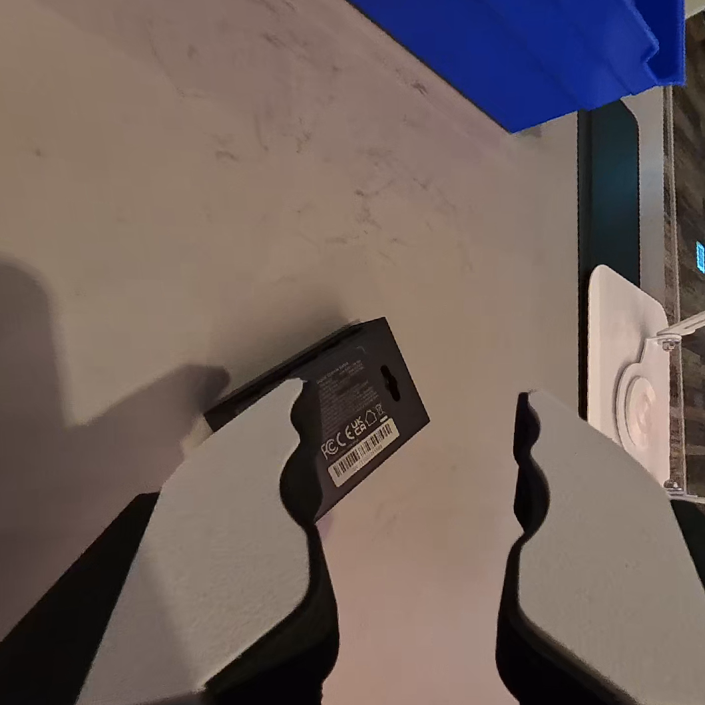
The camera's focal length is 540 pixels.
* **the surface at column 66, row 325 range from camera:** 18.3 cm.
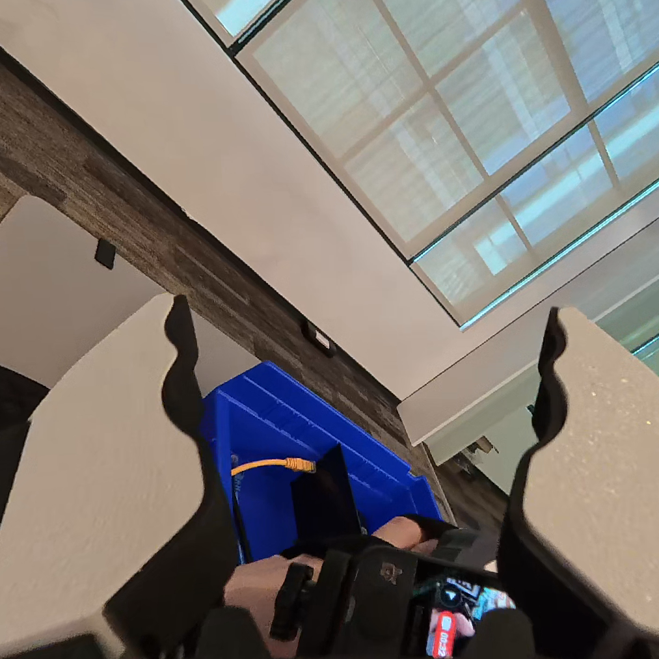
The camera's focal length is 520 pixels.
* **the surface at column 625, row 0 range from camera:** 269.4 cm.
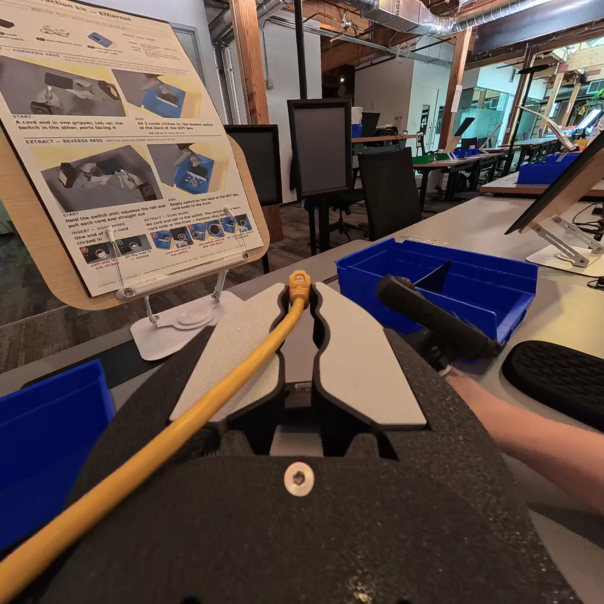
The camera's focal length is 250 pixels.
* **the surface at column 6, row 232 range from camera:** 490.5 cm.
